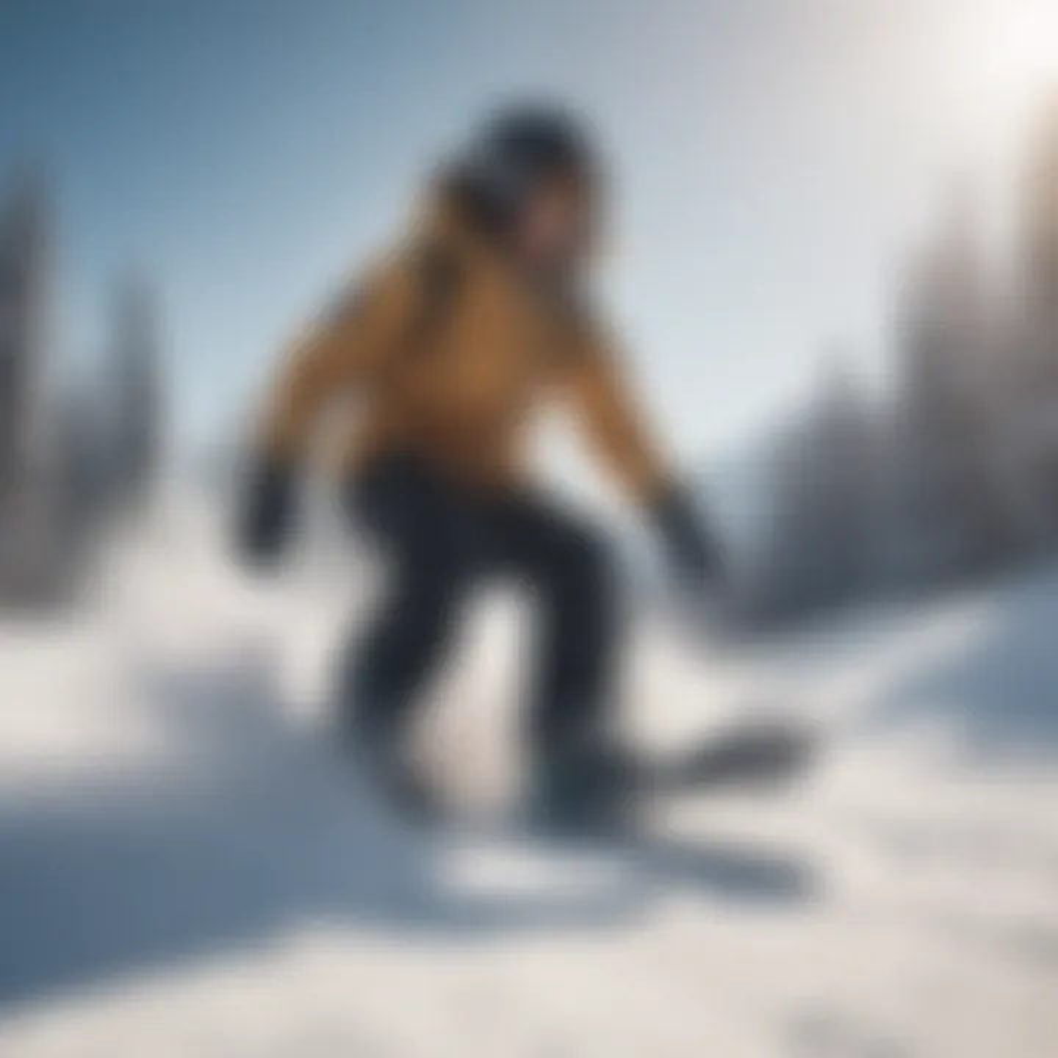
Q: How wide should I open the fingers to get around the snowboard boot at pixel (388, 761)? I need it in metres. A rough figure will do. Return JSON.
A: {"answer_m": 0.1}
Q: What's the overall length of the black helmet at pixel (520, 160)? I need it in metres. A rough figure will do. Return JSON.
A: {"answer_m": 0.3}
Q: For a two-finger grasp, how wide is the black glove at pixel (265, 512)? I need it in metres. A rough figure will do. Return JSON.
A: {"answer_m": 0.1}
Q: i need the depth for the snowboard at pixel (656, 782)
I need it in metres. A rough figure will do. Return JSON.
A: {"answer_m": 3.4}
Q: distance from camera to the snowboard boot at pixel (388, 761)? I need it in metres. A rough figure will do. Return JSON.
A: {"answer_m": 3.3}
